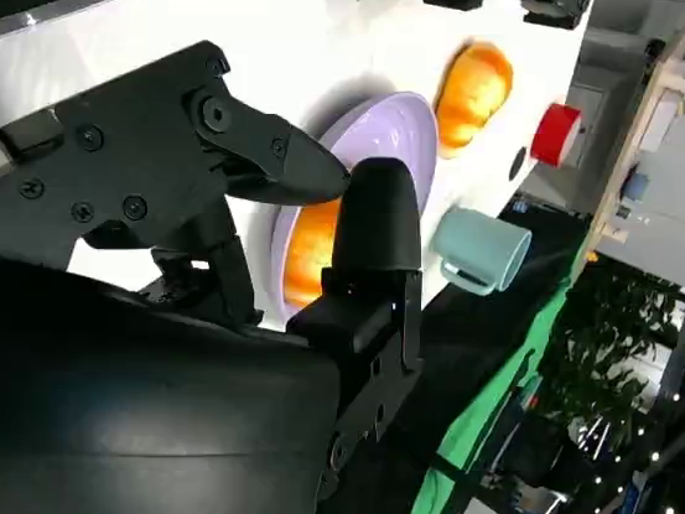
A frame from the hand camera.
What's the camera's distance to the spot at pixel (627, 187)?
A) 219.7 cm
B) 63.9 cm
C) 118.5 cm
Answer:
A
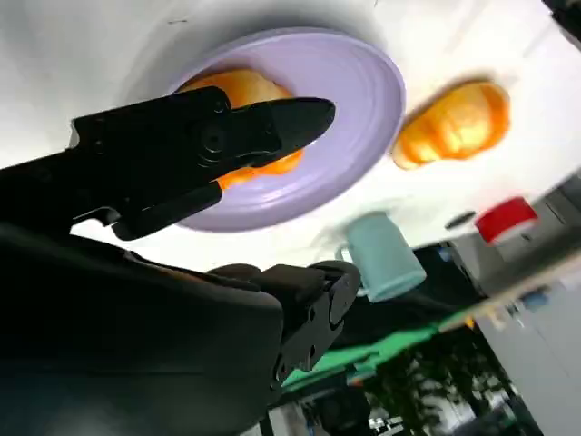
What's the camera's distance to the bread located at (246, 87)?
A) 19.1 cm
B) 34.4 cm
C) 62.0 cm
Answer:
A
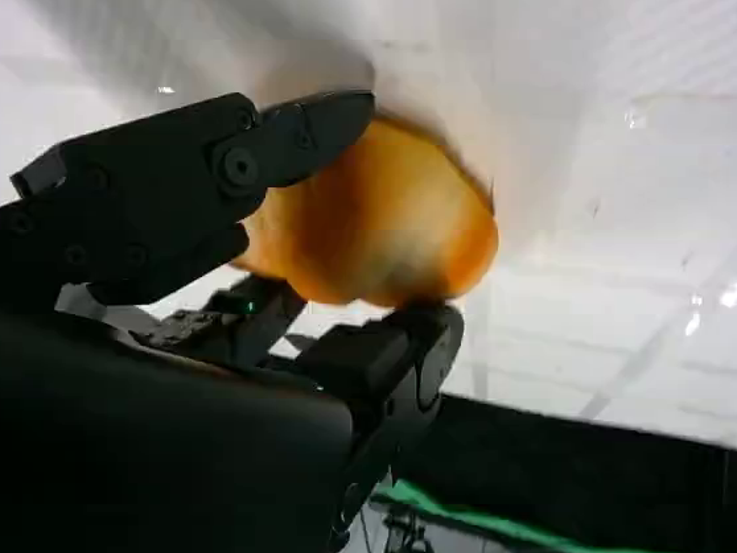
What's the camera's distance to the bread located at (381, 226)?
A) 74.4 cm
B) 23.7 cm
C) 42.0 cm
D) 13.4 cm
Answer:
D
